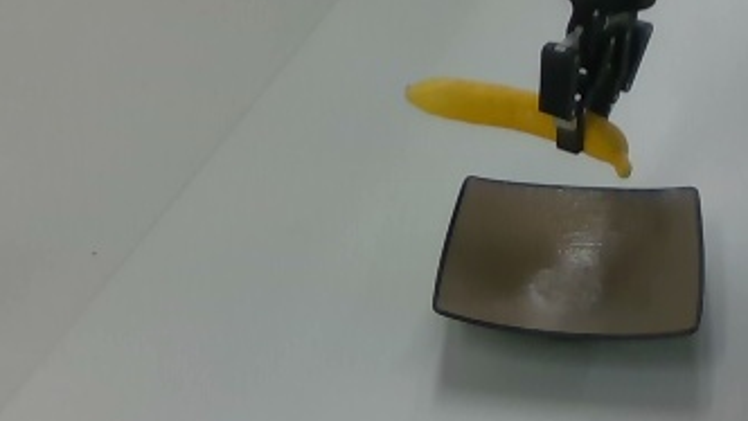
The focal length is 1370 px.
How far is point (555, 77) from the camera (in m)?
1.062
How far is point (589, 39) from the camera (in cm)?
105.5
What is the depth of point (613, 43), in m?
1.071
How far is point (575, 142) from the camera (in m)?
1.111
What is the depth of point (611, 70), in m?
1.110
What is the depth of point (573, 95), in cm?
106.5
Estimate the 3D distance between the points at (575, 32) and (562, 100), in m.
0.054
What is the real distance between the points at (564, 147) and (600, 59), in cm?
7.8
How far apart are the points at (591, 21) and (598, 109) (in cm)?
10.2
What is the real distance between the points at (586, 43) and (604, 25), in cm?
2.4
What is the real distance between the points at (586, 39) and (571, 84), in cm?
3.6
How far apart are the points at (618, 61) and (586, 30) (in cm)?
6.2
